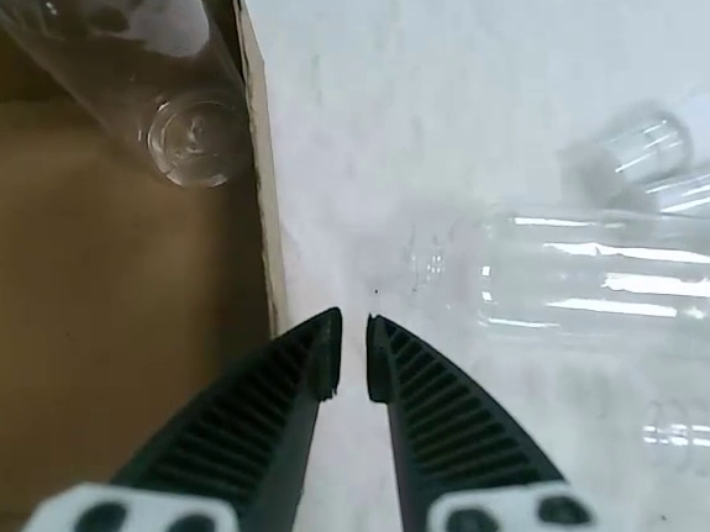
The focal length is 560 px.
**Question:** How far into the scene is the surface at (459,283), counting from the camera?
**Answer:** That's 7.4 inches.

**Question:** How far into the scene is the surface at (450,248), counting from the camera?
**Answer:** That's 7.6 inches.

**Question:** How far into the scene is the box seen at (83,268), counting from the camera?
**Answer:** That's 7.9 inches.

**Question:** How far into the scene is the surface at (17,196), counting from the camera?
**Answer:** That's 8.3 inches.

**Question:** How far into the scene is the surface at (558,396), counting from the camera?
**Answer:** That's 6.9 inches.

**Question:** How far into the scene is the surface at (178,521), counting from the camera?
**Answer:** That's 2.9 inches.

